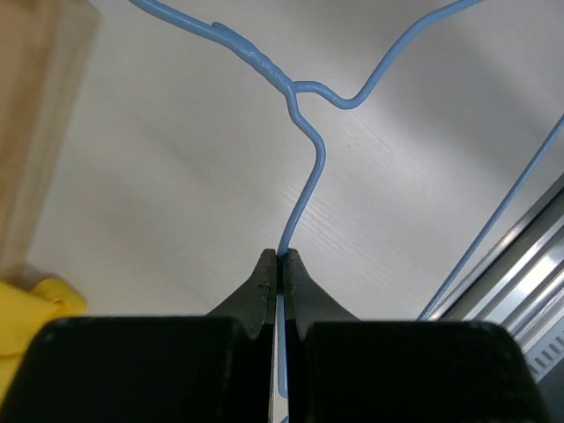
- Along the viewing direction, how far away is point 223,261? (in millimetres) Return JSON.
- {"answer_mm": 325}
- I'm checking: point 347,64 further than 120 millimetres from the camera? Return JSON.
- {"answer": true}
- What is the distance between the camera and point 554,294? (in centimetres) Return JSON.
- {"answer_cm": 37.2}
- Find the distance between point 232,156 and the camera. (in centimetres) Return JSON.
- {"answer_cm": 30.5}
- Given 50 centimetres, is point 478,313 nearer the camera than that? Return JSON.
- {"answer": true}
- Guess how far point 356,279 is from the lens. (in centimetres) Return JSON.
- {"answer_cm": 34.4}
